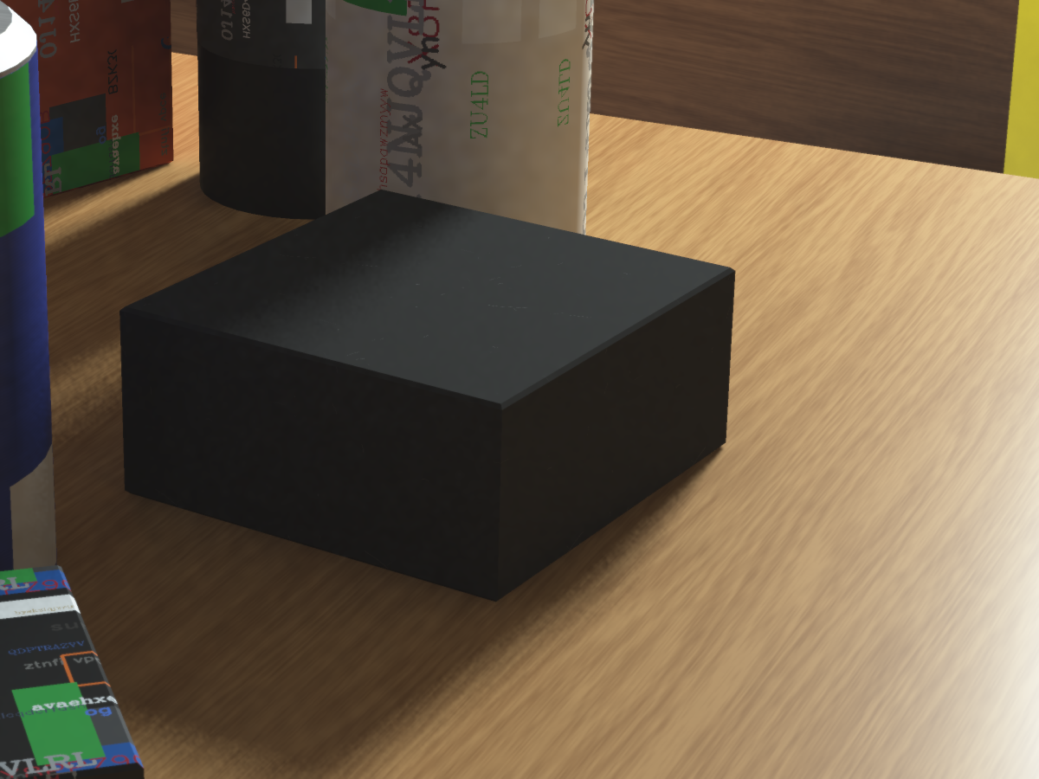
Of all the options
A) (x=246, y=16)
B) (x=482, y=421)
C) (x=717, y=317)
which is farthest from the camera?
(x=246, y=16)

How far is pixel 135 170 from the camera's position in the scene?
2.593 ft

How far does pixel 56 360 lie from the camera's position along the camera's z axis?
0.666 metres

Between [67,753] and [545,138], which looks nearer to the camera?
[67,753]

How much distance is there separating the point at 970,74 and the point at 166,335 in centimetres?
298.3

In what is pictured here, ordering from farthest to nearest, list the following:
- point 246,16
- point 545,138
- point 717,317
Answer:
point 246,16
point 545,138
point 717,317

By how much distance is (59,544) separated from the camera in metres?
0.577

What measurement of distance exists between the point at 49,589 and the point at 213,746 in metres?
0.039

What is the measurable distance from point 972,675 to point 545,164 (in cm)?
20.1

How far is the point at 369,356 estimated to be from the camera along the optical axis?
0.563 m

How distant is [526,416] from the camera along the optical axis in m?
0.551

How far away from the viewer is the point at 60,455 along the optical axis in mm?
617

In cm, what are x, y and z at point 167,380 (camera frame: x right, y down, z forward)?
(-6.9, -0.2, 58.4)

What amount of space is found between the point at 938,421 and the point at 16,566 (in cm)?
21.5

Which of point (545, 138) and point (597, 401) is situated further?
point (545, 138)

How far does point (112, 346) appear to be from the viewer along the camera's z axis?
2.213 feet

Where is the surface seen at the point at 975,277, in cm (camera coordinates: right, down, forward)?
(11.3, -2.8, 73.2)

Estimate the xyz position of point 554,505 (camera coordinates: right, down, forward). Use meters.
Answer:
(0.007, 0.022, 0.568)

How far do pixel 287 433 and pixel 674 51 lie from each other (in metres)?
3.163

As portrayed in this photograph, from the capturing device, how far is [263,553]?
0.575m

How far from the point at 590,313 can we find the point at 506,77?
0.106 meters

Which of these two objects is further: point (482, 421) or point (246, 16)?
point (246, 16)

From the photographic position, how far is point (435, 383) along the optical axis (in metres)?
0.551
